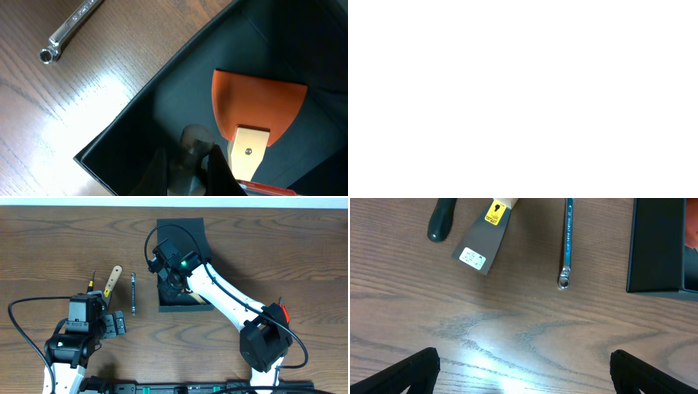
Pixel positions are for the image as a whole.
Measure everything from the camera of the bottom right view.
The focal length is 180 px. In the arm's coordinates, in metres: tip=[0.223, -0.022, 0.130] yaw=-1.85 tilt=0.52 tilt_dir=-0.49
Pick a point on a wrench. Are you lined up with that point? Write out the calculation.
Wrench: pixel (568, 242)
Going straight down, the gripper lands at: (511, 326)
Offset right in the picture ≈ 0.073 m
Offset up in the picture ≈ 0.113 m
Picture right, in the arm's axes = (cos(yaw), sin(yaw)) = (cos(-1.85), sin(-1.85)) = (-0.276, -0.961)
Picture up, in the arm's axes = (-sin(yaw), cos(yaw)) = (0.961, -0.276)
Move = offset right * picture right + offset up * picture up = 0.073 * (-0.276, -0.961) + 0.113 * (0.961, -0.276) = (0.088, -0.101) m
Target = tip + move = (0.223, -0.022) + (0.088, -0.101) = (0.311, -0.123) m
Distance to move = sqrt(0.088^2 + (-0.101)^2) = 0.134 m
Lined up (within 0.02 m)? 0.134 >= 0.02, so no
